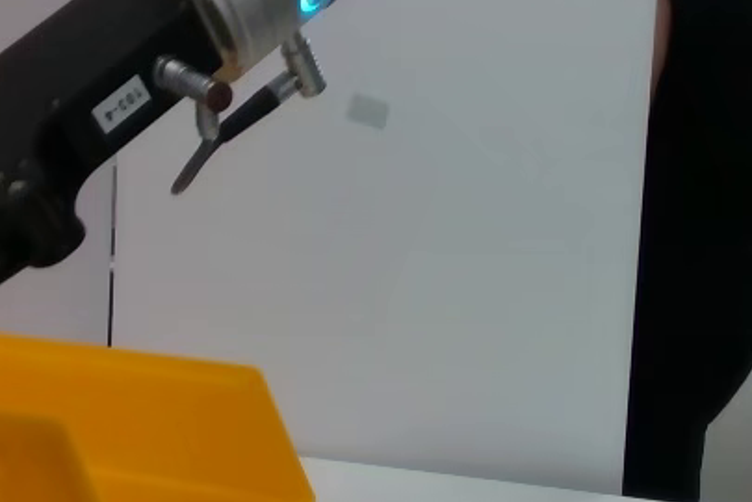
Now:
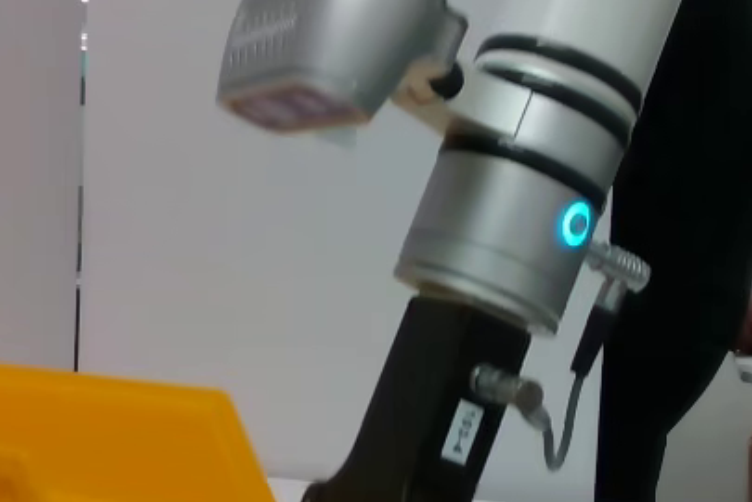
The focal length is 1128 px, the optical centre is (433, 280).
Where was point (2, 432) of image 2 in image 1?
[39, 406]
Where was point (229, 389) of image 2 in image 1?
[260, 369]
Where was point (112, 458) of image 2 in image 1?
[146, 432]
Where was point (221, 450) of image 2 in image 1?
[253, 426]
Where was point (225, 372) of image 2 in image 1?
[256, 352]
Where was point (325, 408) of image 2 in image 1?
[355, 388]
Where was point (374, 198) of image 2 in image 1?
[404, 179]
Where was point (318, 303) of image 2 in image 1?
[348, 285]
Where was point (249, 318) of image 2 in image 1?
[280, 299]
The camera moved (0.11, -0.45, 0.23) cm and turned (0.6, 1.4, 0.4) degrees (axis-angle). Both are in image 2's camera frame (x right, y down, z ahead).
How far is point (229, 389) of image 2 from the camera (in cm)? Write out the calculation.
Same point in image 1: (260, 369)
Lens distortion: small
With the camera's turn undone = (260, 369) rotated by (-0.6, -1.4, -0.4) degrees = (232, 383)
Parallax in y = 383 - 389 = -6 px, too small to triangulate
Depth ~ 86.2 cm
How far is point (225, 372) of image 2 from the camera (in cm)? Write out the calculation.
Same point in image 1: (256, 352)
Lens distortion: small
With the camera's turn undone = (256, 352) rotated by (-0.6, -1.4, -0.4) degrees = (228, 366)
Parallax in y = 366 - 372 = -6 px, too small to triangulate
Depth ~ 86.1 cm
